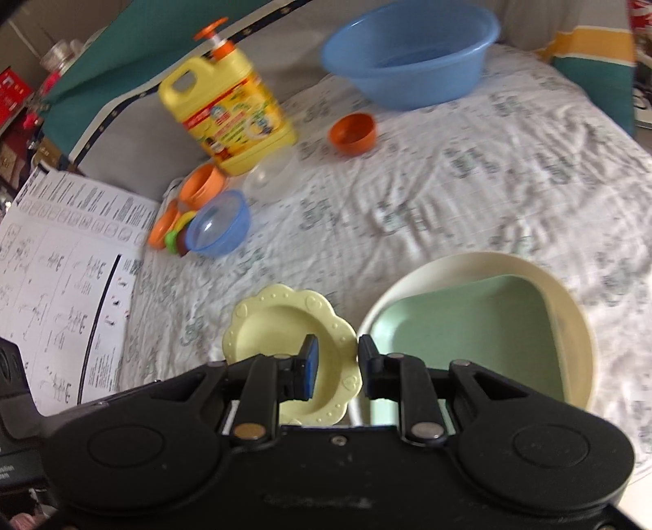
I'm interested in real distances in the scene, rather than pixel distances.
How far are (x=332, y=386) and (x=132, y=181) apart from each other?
0.814 m

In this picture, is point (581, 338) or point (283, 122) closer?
point (581, 338)

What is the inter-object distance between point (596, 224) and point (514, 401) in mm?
244

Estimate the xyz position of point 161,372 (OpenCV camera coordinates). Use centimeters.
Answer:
(-24.7, 14.5, 35.5)

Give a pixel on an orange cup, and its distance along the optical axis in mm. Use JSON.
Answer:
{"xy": [352, 133], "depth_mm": 388}

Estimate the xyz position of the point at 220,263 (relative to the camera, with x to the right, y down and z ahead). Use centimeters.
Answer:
(-16.3, -0.7, 40.0)

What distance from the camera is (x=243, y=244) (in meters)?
0.393

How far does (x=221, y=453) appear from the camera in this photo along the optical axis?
0.158 ft

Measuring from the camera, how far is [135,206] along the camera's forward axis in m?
0.672

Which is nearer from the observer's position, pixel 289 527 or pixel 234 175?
pixel 289 527

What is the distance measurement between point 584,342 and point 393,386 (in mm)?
159

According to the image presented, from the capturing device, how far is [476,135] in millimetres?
308

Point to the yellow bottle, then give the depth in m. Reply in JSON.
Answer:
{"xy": [228, 114], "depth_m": 0.399}

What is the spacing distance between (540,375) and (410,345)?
105mm

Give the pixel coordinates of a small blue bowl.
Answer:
[220, 224]

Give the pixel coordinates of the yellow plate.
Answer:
(294, 347)

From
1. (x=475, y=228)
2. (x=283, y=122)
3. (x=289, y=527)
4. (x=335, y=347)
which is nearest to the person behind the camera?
(x=289, y=527)

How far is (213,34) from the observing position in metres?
0.309

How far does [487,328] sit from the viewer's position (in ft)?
0.666

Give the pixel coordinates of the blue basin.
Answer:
[407,61]

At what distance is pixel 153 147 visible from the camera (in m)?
0.588

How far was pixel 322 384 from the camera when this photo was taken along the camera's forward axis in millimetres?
149

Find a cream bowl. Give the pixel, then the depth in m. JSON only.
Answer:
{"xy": [571, 309], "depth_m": 0.167}
